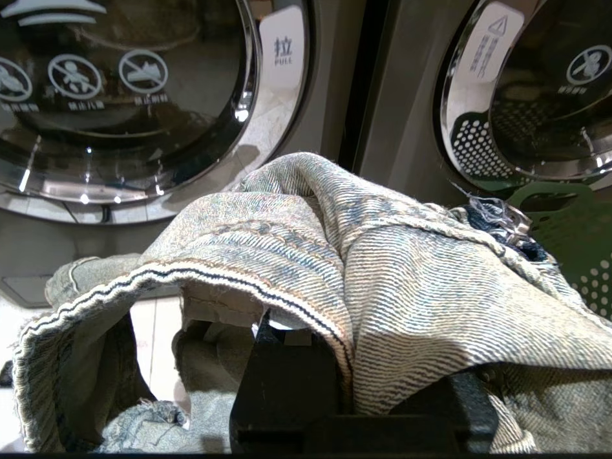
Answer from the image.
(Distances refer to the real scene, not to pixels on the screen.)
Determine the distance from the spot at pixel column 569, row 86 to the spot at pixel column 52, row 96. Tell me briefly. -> About 64.6 centimetres, straight-line.
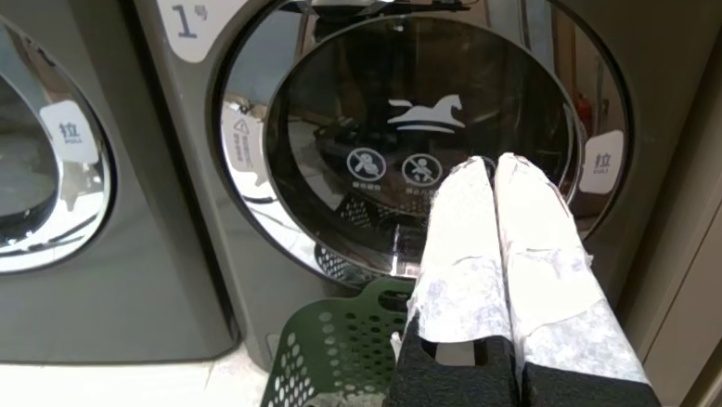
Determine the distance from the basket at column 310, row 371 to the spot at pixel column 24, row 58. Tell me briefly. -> About 60.3 centimetres, straight-line.
